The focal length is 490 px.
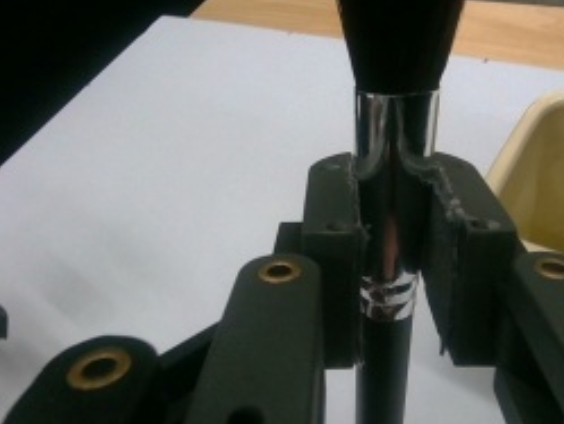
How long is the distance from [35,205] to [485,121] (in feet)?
1.293

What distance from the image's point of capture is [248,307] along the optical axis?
2.71 inches

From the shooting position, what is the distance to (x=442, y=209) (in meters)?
0.086

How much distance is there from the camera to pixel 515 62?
37.9 cm

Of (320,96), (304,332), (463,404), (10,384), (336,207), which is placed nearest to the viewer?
(304,332)

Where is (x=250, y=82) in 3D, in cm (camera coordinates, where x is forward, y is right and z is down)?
(46.1, -2.7, -11.9)

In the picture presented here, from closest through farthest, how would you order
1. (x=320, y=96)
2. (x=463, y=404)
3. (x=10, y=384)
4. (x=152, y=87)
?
1. (x=463, y=404)
2. (x=10, y=384)
3. (x=320, y=96)
4. (x=152, y=87)

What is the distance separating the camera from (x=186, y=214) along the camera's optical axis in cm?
39.2

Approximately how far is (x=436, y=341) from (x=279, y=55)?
12.42 inches

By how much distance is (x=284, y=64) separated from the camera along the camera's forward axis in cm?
45.8

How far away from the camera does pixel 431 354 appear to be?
0.253 metres

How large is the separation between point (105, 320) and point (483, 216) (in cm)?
33.0

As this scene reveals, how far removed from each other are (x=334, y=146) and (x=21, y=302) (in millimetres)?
267

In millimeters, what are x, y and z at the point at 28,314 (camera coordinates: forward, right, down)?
(394, -186, 76)

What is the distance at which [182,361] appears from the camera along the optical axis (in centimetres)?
7.3

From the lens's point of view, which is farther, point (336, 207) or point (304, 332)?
point (336, 207)

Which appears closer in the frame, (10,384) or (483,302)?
(483,302)

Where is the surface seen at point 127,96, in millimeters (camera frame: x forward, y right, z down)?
(528, -154, -118)

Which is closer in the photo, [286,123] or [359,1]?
[359,1]

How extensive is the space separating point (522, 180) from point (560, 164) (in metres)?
0.029

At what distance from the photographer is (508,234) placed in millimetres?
75

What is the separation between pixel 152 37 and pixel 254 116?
0.747ft

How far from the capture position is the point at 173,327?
33.4 cm
